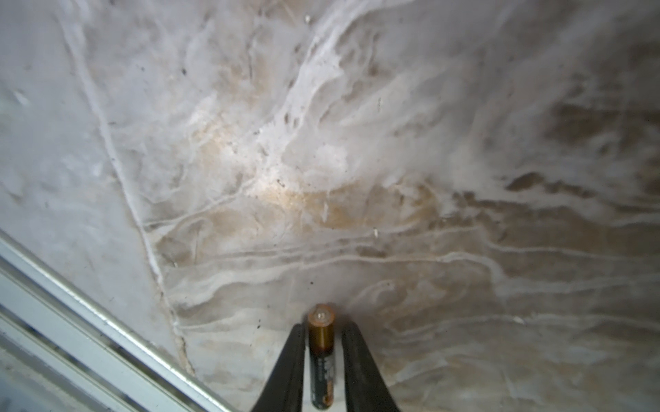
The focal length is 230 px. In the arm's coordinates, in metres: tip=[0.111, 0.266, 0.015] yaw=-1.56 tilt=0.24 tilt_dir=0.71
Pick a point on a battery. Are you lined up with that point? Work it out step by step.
Battery: at (321, 316)
Spot straight below the gripper: (321, 335)
Gap right in the image ~ 0.000 m
Gap up in the image ~ 0.010 m
Image right, in the arm's axes = (cos(yaw), sin(yaw)) = (cos(-1.56), sin(-1.56)) = (0.011, -1.000)
Image up, in the arm's axes = (-sin(yaw), cos(yaw)) = (1.000, 0.011)
Move = gap right * image right + gap up * image up = 0.000 * (0.011, -1.000) + 0.010 * (1.000, 0.011) = (0.010, 0.000) m
Goal = tip + move = (0.111, 0.266) + (0.010, 0.000) = (0.121, 0.266) m
Length of the move = sqrt(0.010**2 + 0.000**2) = 0.010 m
Lined up (within 0.02 m)? 0.010 < 0.02, so yes
